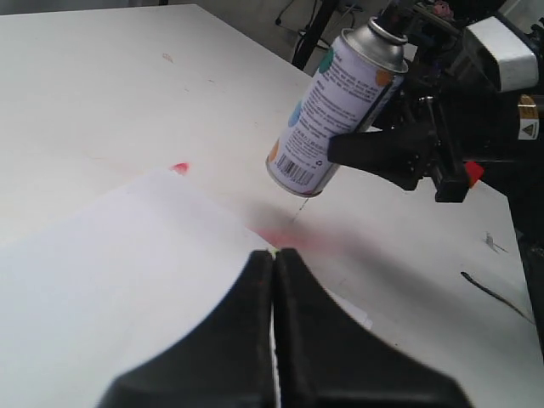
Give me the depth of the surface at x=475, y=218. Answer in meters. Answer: 0.631 meters.
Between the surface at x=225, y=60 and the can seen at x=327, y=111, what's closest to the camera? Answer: The can seen at x=327, y=111.
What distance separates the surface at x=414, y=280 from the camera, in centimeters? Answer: 44.0 centimeters.
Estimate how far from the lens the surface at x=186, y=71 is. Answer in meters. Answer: 0.601 meters.
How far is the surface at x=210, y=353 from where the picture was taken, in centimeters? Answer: 6.6 centimeters.
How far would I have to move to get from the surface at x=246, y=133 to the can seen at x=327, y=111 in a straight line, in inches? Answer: 9.6 inches.
